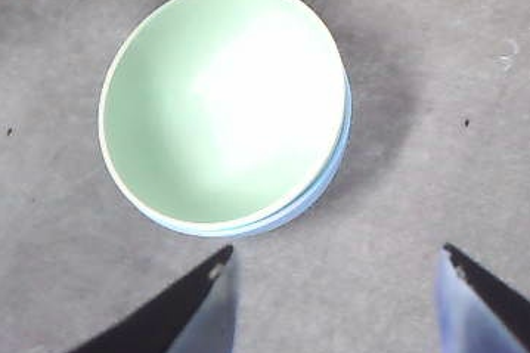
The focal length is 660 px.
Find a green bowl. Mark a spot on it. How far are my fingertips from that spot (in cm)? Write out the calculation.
Where the fingertips would meet: at (338, 262), depth ≈ 13.4 cm
Green bowl: at (225, 95), depth ≈ 40.3 cm
Forward = object depth - fingertip depth = 40.3 - 13.4 = 26.9 cm
Right of the fingertips ≈ -6.9 cm
Down from the fingertips ≈ -4.9 cm
Total distance = √(forward² + right² + down²) = √(26.9² + (-6.9)² + (-4.9)²) = 28.2 cm
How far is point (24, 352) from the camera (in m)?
0.380
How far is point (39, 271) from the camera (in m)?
0.399
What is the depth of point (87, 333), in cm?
37.8
